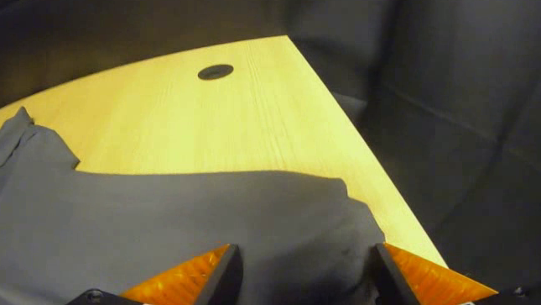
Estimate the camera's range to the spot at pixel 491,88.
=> 29 centimeters.
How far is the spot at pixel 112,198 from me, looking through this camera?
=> 19 centimeters.
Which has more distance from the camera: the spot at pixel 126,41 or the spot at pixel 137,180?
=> The spot at pixel 126,41.
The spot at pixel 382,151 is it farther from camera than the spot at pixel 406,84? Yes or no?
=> Yes.
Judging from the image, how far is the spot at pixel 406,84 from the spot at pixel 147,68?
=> 46 centimeters.
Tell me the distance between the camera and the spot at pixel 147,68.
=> 43 centimeters.
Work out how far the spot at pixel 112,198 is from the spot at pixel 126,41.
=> 38 centimeters.
